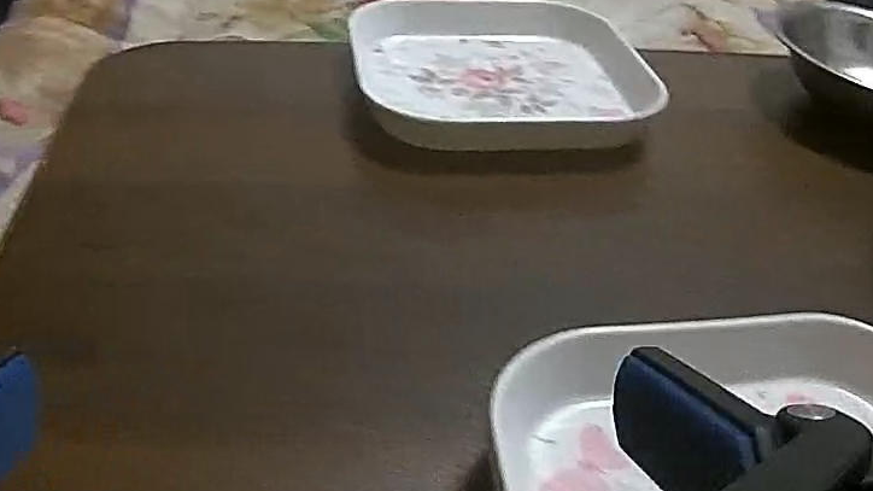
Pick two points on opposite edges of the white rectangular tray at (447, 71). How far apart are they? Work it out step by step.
Actual size ≈ 14.7 cm
Opposite edges: (357, 74), (656, 74)
Size in the image = 656 - 357 = 299 px
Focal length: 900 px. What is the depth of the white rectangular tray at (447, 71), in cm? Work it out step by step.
Depth = focal length * actual size / size in the image = 900 * 14.7 / 299 = 44.2 cm
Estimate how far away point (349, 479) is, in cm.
23.2
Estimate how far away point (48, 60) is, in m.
0.99
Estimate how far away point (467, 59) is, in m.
0.47
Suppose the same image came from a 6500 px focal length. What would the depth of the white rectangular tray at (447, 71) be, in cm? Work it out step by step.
Depth = focal length * actual size / size in the image = 6500 * 14.7 / 299 = 319.6 cm
